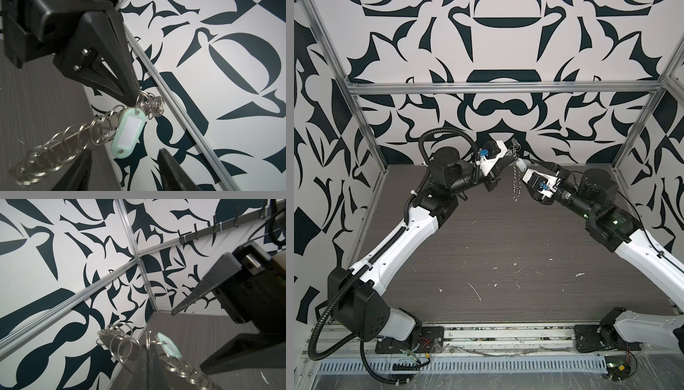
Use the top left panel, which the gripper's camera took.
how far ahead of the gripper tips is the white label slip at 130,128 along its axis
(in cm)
About 2.0 cm along the axis.
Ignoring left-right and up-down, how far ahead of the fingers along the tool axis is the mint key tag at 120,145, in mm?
Around 15 mm forward.
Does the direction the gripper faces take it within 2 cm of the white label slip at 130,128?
Yes.
